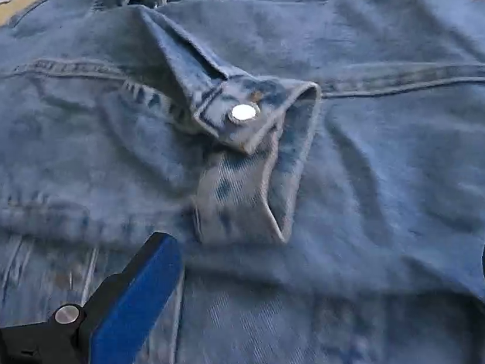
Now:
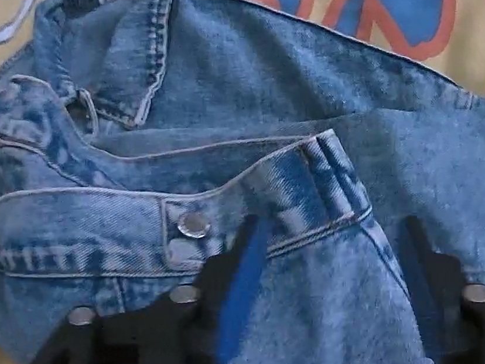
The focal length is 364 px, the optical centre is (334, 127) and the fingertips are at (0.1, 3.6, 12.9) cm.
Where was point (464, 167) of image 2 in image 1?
[473, 18]
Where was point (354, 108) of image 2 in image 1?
out of view
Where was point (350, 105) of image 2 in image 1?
out of view
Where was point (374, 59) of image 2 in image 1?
out of view
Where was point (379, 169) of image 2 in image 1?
[415, 12]
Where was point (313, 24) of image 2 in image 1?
out of view
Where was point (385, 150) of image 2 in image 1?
[420, 2]
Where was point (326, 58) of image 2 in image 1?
out of view
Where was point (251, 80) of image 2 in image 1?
out of view
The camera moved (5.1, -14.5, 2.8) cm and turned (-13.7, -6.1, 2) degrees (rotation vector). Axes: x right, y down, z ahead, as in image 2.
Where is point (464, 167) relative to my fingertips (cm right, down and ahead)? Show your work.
Match in image 1: (473, 18)
Lens distortion: significant, but it mostly cancels in the depth
With the camera's turn undone = (473, 18) rotated by (13.7, 6.1, -2) degrees = (533, -102)
Shift in y = -102 - 167 = -269 px
Pixels from centre = -102 - 127 = -229 px
Depth = (focal length * move down - pixels from centre * move ahead) / shift = (364 * (-14.5) - (-229) * 2.8) / (-269) = (-5278 - (-641.2)) / (-269) = -4636.8 / (-269) = 17.2 cm
Right of the camera: about 6.5 cm
Down from the camera: about 2.0 cm
From the fingertips = (right, down, depth) - fingertips = (6.5, 2.0, 17.2) - (0.1, 3.6, 12.9) = (6.4, -1.6, 4.3) cm
If I closed now, would that point be between the fingertips? no
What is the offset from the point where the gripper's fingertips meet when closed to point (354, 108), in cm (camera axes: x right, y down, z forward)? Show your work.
Match in image 1: out of view, so can't triangulate
Estimated depth: about 18.2 cm
Right of the camera = (x - centre x) * depth / focal length = (354 - 334) * 18.2 / 364 = 1.0 cm
Down from the camera = (y - centre y) * depth / focal length = (108 - 127) * 18.2 / 364 = -1.0 cm
From the fingertips = (right, down, depth) - fingertips = (1.0, -1.0, 18.2) - (0.1, 3.6, 12.9) = (0.9, -4.6, 5.3) cm
If I closed now, would that point be between the fingertips? no
